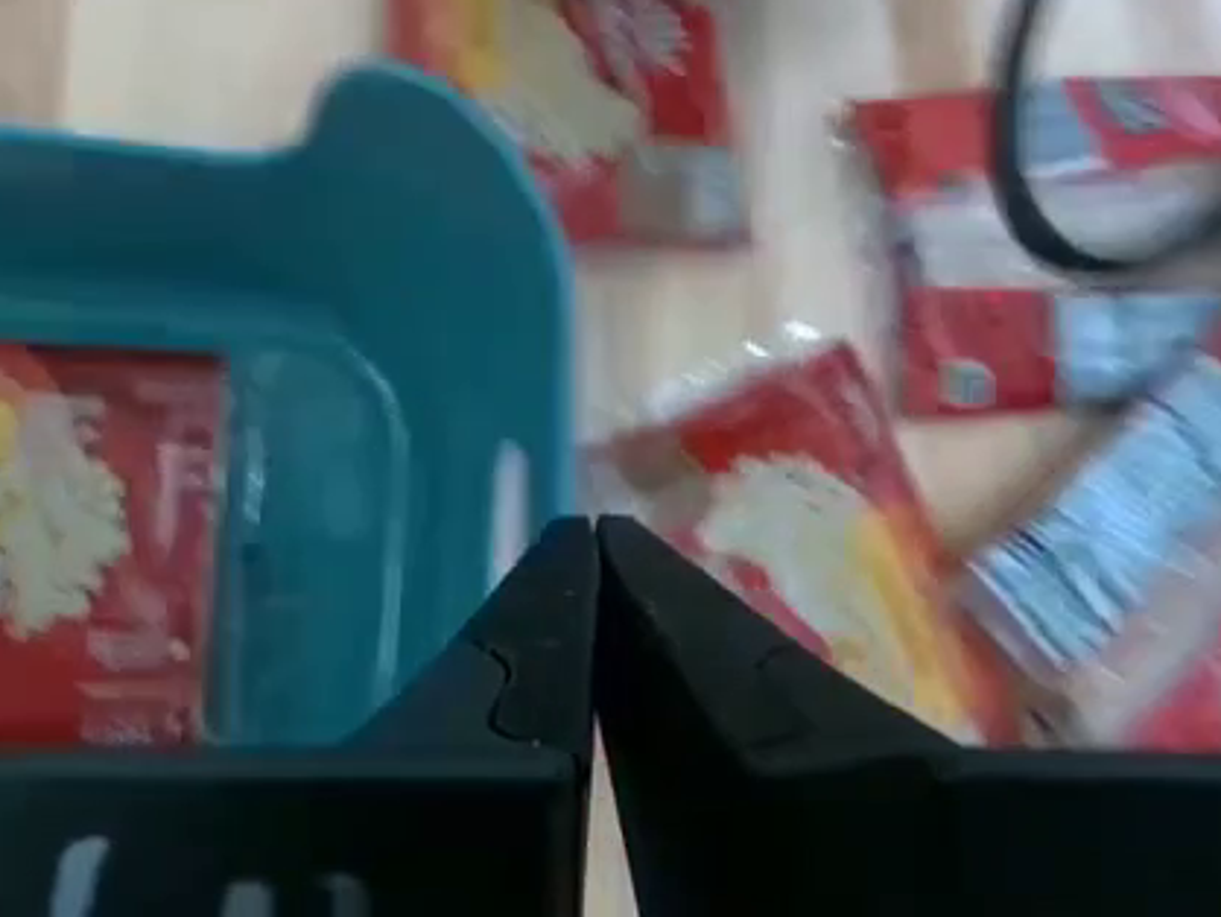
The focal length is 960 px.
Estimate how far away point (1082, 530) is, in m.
0.273
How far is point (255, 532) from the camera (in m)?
0.249
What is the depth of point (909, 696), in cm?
26.2
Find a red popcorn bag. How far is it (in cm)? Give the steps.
Position in the image: (588, 68)
Endpoints: (392, 55), (720, 55)
Span in pixels = 720 - 392 = 328 px
True span ≈ 10.6 cm
Depth = focal length · true span / span in pixels = 960 · 10.6 / 328 = 31.0 cm
